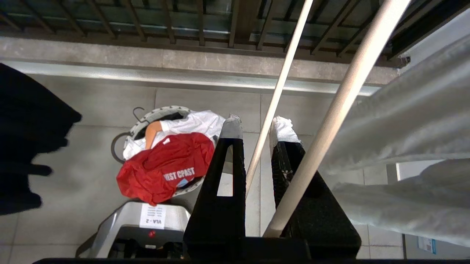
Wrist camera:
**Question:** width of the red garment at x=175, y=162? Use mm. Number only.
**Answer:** 176

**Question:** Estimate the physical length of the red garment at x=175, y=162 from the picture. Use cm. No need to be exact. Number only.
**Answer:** 41

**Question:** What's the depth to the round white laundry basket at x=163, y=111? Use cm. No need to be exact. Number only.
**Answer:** 98

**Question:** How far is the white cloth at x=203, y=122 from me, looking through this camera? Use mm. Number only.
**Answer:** 956

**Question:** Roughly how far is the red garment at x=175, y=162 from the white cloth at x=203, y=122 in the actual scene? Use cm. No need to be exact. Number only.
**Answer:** 19

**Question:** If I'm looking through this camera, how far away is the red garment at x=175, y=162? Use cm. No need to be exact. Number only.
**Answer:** 90

